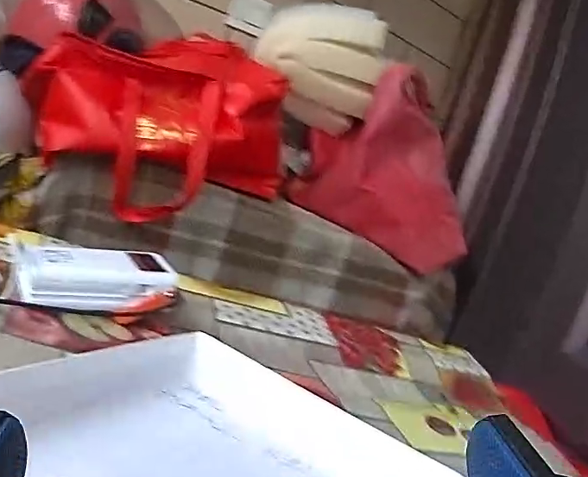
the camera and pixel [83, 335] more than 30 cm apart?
Yep.
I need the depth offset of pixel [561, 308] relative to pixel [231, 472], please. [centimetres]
Approx. 64.1 cm.
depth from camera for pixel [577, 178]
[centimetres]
Approx. 98.3 cm.
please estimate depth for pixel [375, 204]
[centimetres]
Approx. 85.6 cm.
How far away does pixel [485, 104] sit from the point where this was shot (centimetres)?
Approx. 105.0 cm.
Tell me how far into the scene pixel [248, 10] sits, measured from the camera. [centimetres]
Approx. 106.0 cm.
